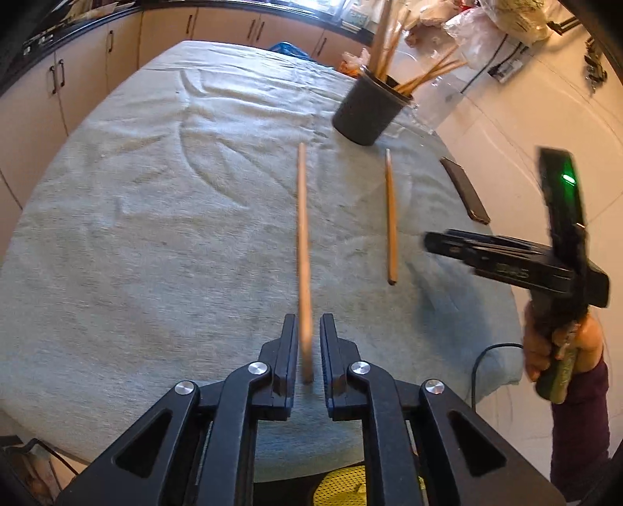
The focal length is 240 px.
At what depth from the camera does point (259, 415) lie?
6.5 centimetres

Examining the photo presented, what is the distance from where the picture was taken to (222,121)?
224 millimetres

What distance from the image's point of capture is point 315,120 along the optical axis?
29.1 cm

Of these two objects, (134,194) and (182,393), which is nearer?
(182,393)

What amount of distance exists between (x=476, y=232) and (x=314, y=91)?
0.380 metres

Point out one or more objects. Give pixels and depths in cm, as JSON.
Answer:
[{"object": "longer stick", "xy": [303, 249], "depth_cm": 18.7}, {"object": "shorter stick", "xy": [390, 218], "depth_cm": 25.0}, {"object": "dark holder", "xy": [366, 113], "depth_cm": 26.2}]

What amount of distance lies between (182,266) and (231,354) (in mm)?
66

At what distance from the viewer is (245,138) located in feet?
0.730

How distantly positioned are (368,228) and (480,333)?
0.664 ft

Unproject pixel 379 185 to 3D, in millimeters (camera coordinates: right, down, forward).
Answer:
(85, -91, 275)

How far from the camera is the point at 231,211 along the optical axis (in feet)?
0.587

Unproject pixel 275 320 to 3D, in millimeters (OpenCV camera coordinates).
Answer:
(-23, 41, 155)

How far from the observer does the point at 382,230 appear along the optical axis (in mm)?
238

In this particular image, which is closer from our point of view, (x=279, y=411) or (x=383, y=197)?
(x=279, y=411)

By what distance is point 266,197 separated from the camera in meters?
0.199

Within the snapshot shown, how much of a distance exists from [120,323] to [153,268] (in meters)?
0.044

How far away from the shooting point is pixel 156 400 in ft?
0.324

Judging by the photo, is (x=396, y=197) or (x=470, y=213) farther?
(x=470, y=213)
